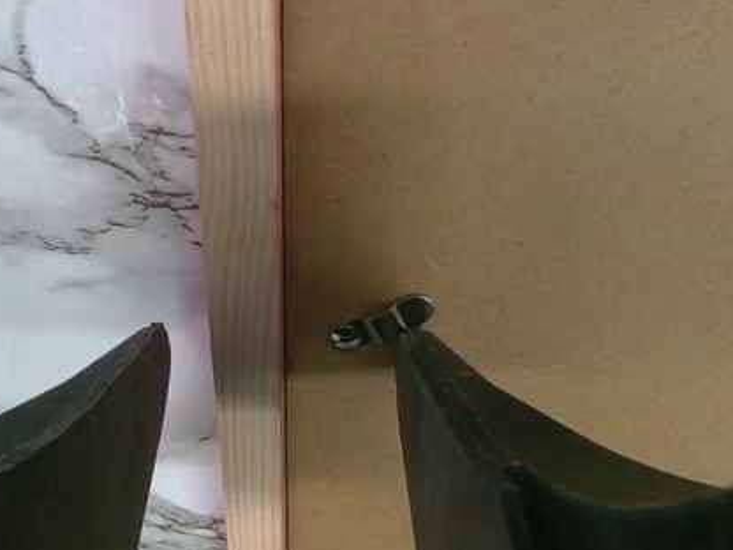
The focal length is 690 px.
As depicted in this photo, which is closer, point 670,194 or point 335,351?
point 670,194

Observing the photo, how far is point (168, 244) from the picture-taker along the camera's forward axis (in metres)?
0.151

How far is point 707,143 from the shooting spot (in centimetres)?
13.1

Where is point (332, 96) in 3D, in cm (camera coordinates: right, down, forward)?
(-0.6, -3.3, 12.6)

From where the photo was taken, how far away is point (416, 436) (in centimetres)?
12.4

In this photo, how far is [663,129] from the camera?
130mm

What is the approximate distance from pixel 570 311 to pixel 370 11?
0.247 feet

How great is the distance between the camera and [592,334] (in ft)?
0.504

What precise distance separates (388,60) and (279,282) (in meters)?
0.047

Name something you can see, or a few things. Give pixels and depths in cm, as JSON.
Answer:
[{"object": "small metal clip", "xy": [383, 319], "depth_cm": 15.1}, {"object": "brown board", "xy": [577, 94], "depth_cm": 12.6}]

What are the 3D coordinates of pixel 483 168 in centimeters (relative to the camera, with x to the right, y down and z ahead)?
(2.2, -2.0, 13.4)

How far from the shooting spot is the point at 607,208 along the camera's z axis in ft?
0.453

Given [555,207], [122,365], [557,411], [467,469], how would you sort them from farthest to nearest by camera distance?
[557,411] > [555,207] > [122,365] > [467,469]

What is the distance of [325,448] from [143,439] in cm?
5.4

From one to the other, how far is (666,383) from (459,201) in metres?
0.068

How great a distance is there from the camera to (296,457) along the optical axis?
0.572ft

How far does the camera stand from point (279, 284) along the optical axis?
138 mm

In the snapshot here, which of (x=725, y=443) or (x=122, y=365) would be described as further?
(x=725, y=443)
